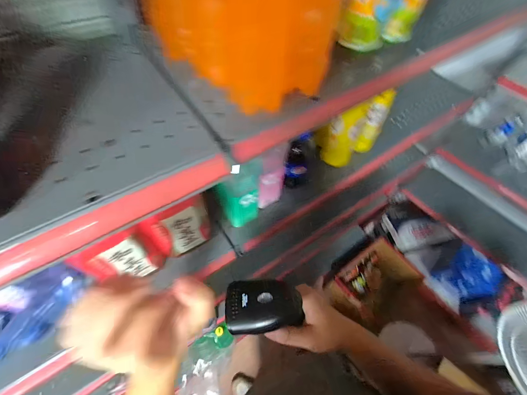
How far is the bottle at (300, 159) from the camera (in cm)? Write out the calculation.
Edge pixels: (304, 133), (292, 187)
Actual size ~ 11.2 cm
Size in pixels = sqrt((304 - 292)**2 + (187 - 133)**2) = 55 px
Focal length ~ 260 px
Distance = focal length * actual size / size in pixels = 260 * 11.2 / 55 = 52.9 cm
